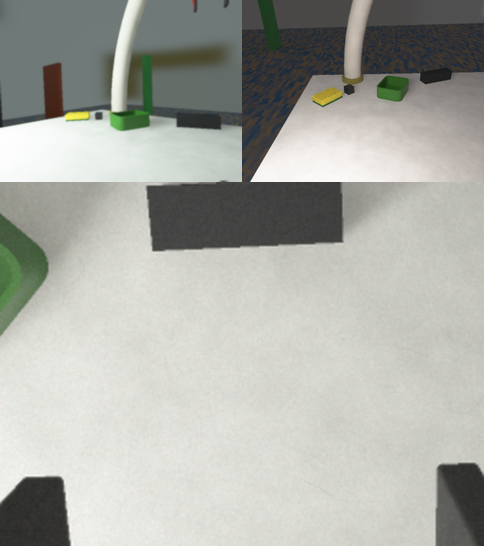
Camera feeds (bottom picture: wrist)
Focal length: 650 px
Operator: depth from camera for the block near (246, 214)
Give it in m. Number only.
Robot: 0.394
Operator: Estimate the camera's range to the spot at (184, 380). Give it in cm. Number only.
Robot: 46.7
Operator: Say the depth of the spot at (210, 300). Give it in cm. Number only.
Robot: 44.9
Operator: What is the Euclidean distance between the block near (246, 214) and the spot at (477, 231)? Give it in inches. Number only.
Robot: 6.2
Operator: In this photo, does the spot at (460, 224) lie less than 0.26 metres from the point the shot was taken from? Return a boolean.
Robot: false
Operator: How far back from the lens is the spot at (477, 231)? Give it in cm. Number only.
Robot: 41.6
